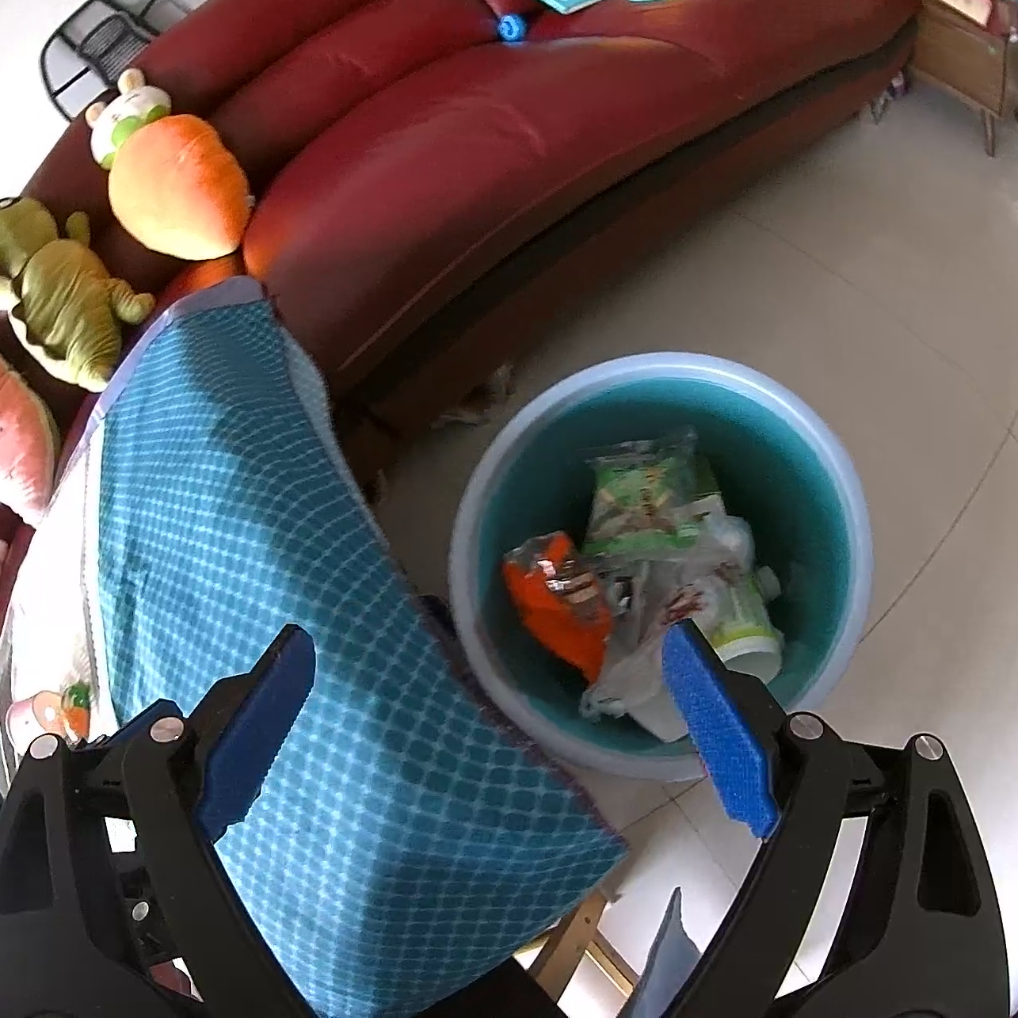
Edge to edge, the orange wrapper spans 1.9in.
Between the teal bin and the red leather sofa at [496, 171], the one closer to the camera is the teal bin.
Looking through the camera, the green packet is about 11.0in away.
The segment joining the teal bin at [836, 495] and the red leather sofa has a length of 18.7in.
